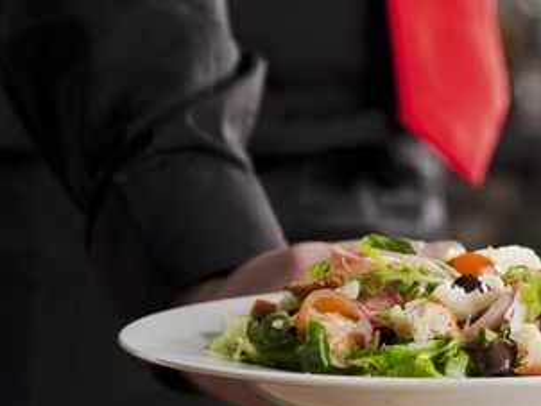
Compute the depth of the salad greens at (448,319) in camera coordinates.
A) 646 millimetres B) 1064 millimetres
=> B
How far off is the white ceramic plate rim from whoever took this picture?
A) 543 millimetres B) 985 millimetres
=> B
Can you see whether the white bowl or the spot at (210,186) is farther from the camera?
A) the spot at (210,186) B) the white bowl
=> A
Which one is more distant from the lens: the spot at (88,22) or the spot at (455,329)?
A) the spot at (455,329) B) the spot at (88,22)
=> B
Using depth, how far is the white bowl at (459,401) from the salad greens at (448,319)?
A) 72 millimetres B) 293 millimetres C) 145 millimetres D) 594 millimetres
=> A
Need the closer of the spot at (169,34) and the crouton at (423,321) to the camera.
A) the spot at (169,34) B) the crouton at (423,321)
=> B
